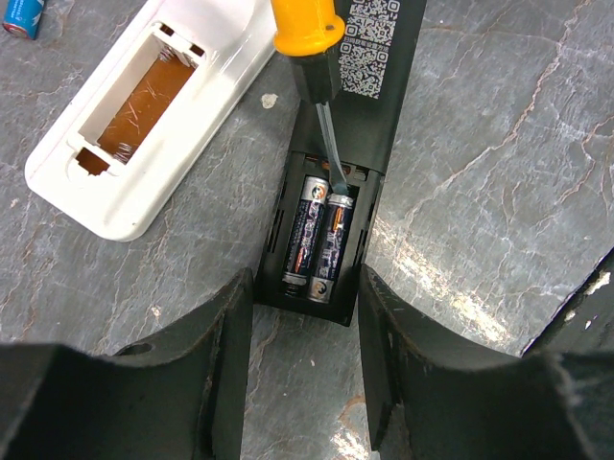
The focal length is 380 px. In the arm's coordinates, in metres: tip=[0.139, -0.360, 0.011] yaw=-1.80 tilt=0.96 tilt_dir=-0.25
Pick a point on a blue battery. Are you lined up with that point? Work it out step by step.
Blue battery: pixel (29, 16)
Spot straight below the gripper: (306, 280)
Gap right in the picture ≈ -0.111 m
Gap up in the picture ≈ 0.106 m
Picture right, in the arm's axes = (cos(yaw), sin(yaw)) = (cos(-1.80), sin(-1.80)) = (-0.227, -0.974)
Picture up, in the arm's axes = (-sin(yaw), cos(yaw)) = (0.974, -0.227)
Move = gap right * picture right + gap up * picture up = -0.111 * (-0.227, -0.974) + 0.106 * (0.974, -0.227) = (0.128, 0.084) m
Target = tip + move = (0.139, -0.360) + (0.128, 0.084) = (0.267, -0.276) m
Length of the move = sqrt(0.128^2 + 0.084^2) = 0.153 m
Lined up (within 0.02 m)? 0.153 >= 0.02, so no
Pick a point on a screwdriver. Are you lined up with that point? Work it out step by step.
Screwdriver: pixel (310, 29)
Spot straight below the gripper: (306, 280)
Gap right in the picture ≈ 0.000 m
Gap up in the picture ≈ 0.063 m
Picture right, in the arm's axes = (cos(yaw), sin(yaw)) = (cos(-1.80), sin(-1.80)) = (-0.227, -0.974)
Picture up, in the arm's axes = (-sin(yaw), cos(yaw)) = (0.974, -0.227)
Move = gap right * picture right + gap up * picture up = 0.000 * (-0.227, -0.974) + 0.063 * (0.974, -0.227) = (0.061, -0.014) m
Target = tip + move = (0.139, -0.360) + (0.061, -0.014) = (0.200, -0.374) m
Length of the move = sqrt(0.061^2 + (-0.014)^2) = 0.063 m
Lined up (within 0.02 m)? 0.063 >= 0.02, so no
